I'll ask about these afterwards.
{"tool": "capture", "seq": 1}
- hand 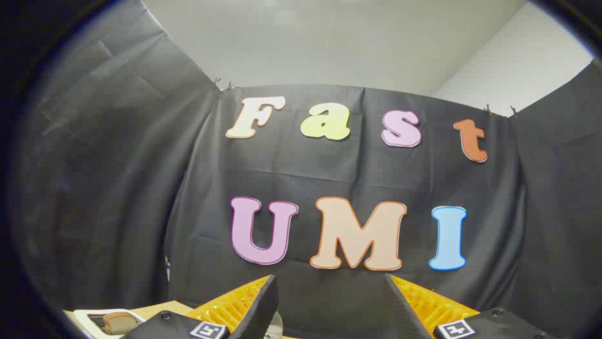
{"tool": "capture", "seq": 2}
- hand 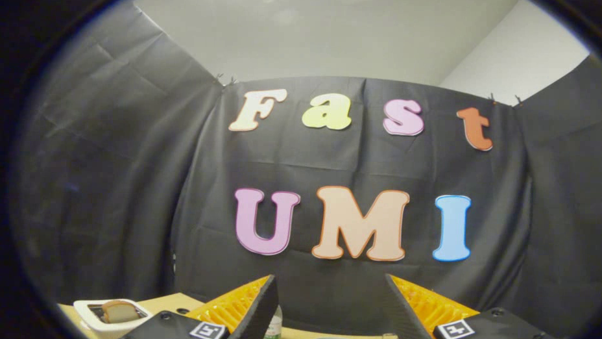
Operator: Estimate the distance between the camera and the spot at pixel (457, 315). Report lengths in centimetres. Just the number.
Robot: 5.6
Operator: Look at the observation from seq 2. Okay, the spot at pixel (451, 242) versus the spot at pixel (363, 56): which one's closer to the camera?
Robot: spot at pixel (451, 242)
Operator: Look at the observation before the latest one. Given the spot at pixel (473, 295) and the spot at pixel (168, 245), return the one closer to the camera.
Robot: spot at pixel (473, 295)
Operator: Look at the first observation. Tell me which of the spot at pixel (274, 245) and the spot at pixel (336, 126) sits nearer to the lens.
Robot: spot at pixel (274, 245)
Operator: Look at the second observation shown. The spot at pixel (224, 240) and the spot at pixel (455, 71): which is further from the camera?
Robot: spot at pixel (455, 71)
